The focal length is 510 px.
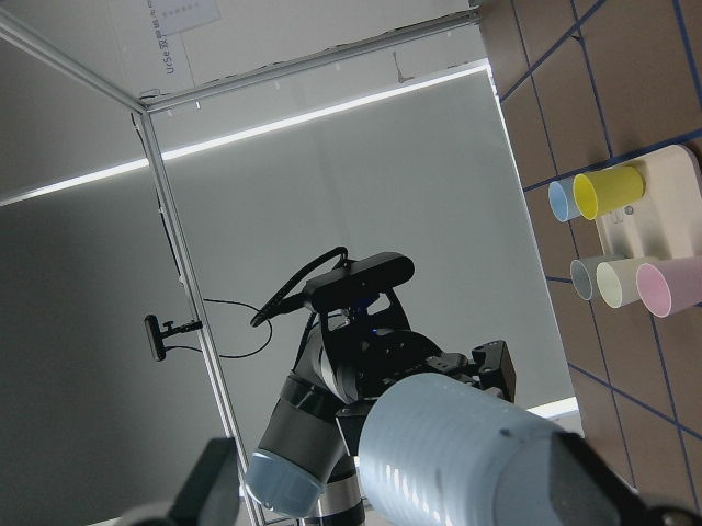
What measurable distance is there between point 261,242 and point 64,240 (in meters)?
0.95

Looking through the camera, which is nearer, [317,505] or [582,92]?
[317,505]

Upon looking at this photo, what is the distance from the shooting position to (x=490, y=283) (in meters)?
2.42

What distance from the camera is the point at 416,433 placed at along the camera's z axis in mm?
240

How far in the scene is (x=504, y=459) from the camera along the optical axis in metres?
0.20

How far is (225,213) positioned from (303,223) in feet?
1.25

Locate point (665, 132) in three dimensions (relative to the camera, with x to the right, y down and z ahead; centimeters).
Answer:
(43.9, -18.5, 71.5)

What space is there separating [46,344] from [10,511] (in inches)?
34.37

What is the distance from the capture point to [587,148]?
952 millimetres

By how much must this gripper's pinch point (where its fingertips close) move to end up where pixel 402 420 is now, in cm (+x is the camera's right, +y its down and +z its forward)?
(1.2, 2.0, 9.2)

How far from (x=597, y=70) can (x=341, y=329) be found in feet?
2.28

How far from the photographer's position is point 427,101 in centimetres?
239.7

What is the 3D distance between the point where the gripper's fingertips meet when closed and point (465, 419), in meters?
0.08

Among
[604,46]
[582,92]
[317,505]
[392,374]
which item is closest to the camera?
[392,374]

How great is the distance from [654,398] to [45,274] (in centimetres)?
254.9

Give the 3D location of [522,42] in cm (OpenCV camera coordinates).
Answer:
(36.5, -47.7, 109.9)

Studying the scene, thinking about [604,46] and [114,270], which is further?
[114,270]

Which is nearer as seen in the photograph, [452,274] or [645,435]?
[645,435]

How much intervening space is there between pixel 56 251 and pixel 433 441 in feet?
8.73

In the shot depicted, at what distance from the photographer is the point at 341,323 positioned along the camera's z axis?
1.446ft

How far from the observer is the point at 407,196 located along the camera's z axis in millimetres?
2421

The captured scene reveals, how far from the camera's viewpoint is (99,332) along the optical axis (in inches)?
96.56

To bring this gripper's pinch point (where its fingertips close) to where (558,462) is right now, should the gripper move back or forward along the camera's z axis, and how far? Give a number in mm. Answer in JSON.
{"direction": "back", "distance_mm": 21}

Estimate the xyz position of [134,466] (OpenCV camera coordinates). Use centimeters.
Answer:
(-106.6, 99.1, 247.9)

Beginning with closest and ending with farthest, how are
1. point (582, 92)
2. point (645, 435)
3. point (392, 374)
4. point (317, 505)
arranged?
point (392, 374) < point (317, 505) < point (582, 92) < point (645, 435)

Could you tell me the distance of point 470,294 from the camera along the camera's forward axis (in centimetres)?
242.1

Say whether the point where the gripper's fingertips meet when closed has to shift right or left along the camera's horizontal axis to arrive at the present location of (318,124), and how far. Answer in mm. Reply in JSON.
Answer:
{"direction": "left", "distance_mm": 176}
